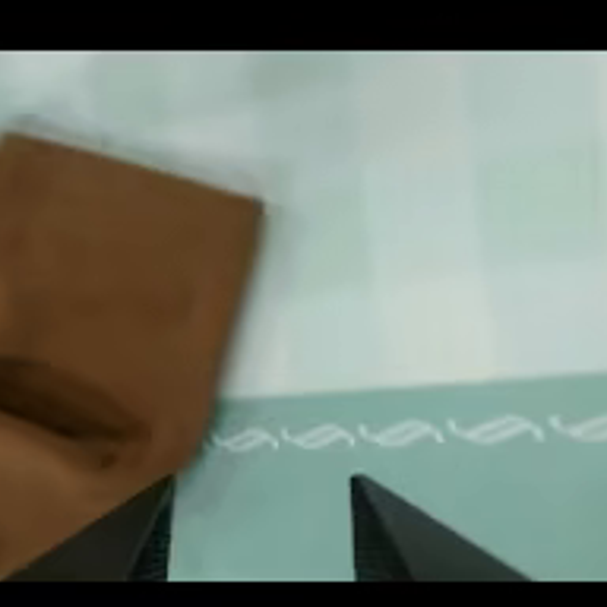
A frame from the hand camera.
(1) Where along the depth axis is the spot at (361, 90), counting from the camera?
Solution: 27.2 cm
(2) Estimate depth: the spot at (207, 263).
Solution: 30.3 cm
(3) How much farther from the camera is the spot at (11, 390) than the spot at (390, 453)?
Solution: 5.3 cm
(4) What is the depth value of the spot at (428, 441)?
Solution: 27.6 cm
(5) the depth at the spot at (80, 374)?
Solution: 32.8 cm
